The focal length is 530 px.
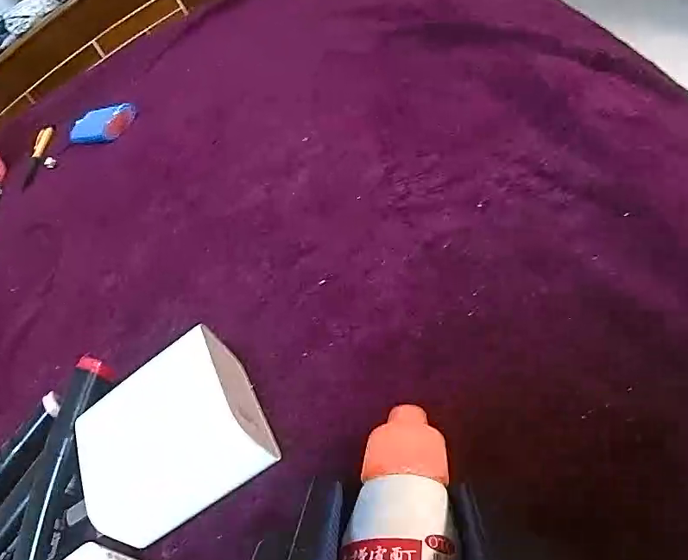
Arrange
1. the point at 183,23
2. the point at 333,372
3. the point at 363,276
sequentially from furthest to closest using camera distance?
1. the point at 183,23
2. the point at 363,276
3. the point at 333,372

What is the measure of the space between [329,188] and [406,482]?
144 mm

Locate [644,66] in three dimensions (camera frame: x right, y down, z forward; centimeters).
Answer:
(12.8, -10.0, 19.4)

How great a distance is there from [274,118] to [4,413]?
21.3 centimetres

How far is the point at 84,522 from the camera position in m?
0.149

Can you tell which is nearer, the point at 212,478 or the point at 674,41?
the point at 212,478

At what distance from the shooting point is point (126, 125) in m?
0.388

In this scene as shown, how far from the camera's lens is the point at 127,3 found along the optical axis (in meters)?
0.978

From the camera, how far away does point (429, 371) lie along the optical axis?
14.9 centimetres

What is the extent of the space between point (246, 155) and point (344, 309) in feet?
0.437

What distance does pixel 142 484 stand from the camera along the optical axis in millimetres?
130

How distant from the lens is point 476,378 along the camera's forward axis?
14.1 cm

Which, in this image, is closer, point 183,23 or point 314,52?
point 314,52

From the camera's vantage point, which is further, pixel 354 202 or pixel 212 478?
pixel 354 202

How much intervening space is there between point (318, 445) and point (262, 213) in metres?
0.118

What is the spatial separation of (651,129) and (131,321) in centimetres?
22.6

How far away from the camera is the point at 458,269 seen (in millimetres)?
169

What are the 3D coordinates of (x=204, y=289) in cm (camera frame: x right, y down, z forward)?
(-5.8, 0.3, 21.5)

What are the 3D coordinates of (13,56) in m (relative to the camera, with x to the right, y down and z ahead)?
(-0.747, -0.525, 0.952)

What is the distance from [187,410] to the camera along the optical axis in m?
0.138

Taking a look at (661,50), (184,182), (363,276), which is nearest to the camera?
(363,276)

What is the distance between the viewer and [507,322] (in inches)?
5.85

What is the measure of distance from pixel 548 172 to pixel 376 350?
9.1 centimetres
